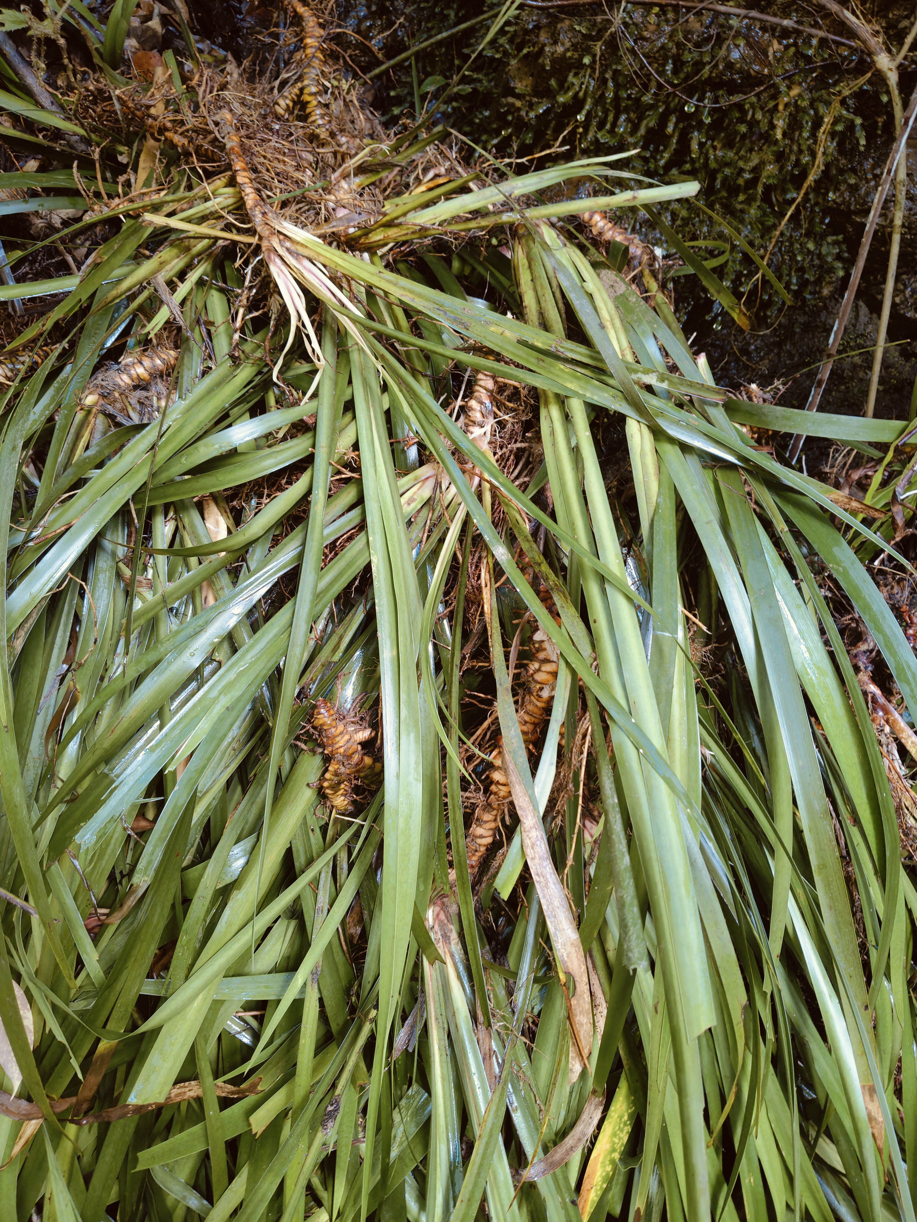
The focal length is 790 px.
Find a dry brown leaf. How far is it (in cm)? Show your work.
Position in the image: (555, 915)
Endpoints: (486, 604), (588, 1058)
Size in the image = √((588 − 486)² + (1058 − 604)²) = 465 px
True size ≈ 16.4 cm
Distance from the camera = focal length × true size / size in the image = 790 × 16.4 / 465 = 27.9 cm
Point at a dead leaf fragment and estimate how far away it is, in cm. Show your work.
Position in the image: (566, 1144)
Endpoints: (514, 1183), (604, 1104)
Size in the image = √((604 − 514)² + (1183 − 1104)²) = 120 px
True size ≈ 4.2 cm
Distance from the camera = focal length × true size / size in the image = 790 × 4.2 / 120 = 27.6 cm
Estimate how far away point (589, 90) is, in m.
0.402
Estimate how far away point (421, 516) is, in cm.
33.2
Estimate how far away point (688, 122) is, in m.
0.406
